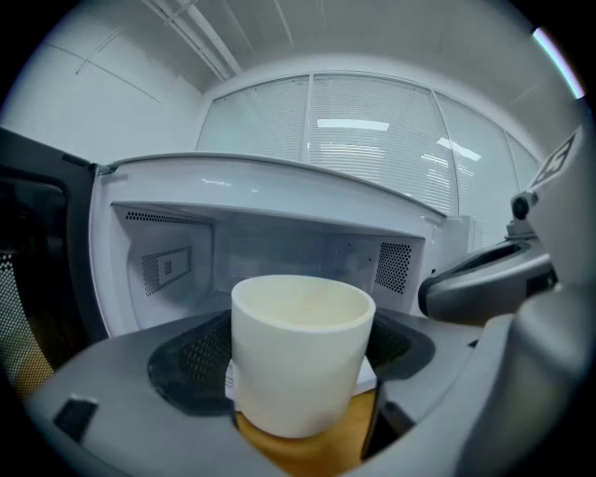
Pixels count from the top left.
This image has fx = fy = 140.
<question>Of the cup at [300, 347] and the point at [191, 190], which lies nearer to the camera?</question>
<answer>The cup at [300, 347].</answer>
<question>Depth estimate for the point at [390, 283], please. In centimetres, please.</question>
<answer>Approx. 15.4 centimetres.</answer>
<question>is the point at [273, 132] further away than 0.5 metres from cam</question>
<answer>Yes.</answer>
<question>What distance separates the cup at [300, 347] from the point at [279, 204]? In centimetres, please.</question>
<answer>Approx. 7.3 centimetres.</answer>
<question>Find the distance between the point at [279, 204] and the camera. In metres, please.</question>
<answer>Approx. 0.083 metres.</answer>
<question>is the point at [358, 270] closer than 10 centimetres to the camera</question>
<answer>No.</answer>
